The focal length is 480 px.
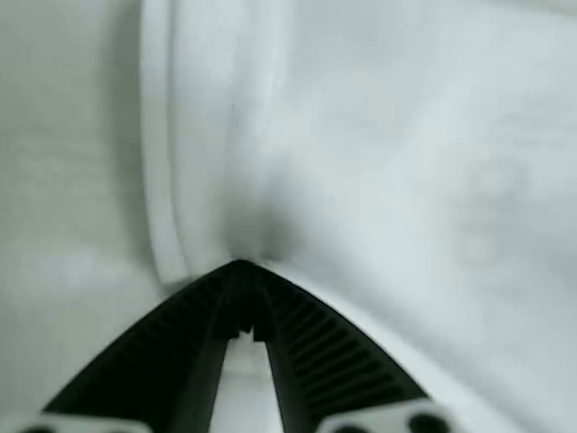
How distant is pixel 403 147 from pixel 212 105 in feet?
0.20

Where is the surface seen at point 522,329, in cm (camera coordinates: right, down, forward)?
(8.1, 3.9, 17.3)

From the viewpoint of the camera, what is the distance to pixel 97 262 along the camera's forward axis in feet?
0.47

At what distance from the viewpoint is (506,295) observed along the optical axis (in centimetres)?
16.9

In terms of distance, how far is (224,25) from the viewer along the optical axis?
0.13 m

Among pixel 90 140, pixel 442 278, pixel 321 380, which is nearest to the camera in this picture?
pixel 321 380

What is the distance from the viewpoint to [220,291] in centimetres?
12.6

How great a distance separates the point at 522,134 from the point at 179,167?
0.11 meters

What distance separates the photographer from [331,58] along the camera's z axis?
0.14 m

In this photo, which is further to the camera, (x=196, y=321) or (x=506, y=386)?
(x=506, y=386)

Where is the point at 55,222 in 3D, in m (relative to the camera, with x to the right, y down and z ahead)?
(-0.067, 0.002, 0.138)

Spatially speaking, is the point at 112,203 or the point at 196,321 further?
the point at 112,203

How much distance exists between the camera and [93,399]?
89 millimetres

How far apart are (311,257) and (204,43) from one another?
7.1 cm

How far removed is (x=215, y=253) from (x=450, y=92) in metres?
0.09

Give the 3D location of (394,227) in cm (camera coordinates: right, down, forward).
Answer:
(3.4, 0.4, 15.5)

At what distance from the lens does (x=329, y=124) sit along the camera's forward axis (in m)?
0.14

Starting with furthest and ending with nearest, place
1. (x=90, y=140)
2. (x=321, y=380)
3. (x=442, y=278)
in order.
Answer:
1. (x=442, y=278)
2. (x=90, y=140)
3. (x=321, y=380)

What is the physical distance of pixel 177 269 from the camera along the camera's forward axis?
0.15 metres

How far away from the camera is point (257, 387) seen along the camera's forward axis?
16.2 centimetres

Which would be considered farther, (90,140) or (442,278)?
(442,278)

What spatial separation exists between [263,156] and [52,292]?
7.5 centimetres

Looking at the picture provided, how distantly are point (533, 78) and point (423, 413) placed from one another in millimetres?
112
